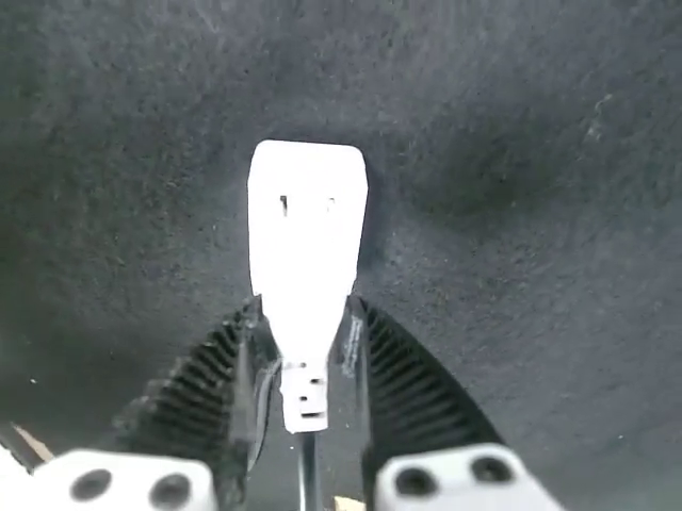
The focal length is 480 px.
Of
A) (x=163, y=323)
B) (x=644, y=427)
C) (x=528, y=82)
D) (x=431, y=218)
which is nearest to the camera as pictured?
(x=528, y=82)

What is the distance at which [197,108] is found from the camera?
0.130m

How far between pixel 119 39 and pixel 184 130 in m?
0.026

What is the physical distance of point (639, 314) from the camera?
169mm

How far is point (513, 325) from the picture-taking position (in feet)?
0.573

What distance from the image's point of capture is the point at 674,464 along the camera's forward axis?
22.8 cm

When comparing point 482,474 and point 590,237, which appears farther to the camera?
point 590,237

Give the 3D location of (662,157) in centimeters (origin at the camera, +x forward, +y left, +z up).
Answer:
(13.3, -9.0, 2.6)

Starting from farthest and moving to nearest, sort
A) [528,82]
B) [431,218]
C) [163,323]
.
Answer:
[163,323] > [431,218] > [528,82]

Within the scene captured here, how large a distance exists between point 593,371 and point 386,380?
0.416ft

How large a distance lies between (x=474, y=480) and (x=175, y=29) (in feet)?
0.380

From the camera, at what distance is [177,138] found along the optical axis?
13.5 centimetres

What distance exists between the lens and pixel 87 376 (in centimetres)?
20.2

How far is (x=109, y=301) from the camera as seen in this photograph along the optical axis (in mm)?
175

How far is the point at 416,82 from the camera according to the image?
123mm

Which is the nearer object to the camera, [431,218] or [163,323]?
[431,218]

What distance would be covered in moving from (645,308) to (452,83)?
10.8cm

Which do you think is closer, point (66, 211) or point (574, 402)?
point (66, 211)

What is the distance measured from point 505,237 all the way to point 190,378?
103mm

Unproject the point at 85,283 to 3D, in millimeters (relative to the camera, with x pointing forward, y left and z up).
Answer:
(170, 87, -11)

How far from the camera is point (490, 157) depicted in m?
0.135

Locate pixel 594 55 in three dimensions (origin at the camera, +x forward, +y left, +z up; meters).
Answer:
(0.118, -0.063, 0.047)
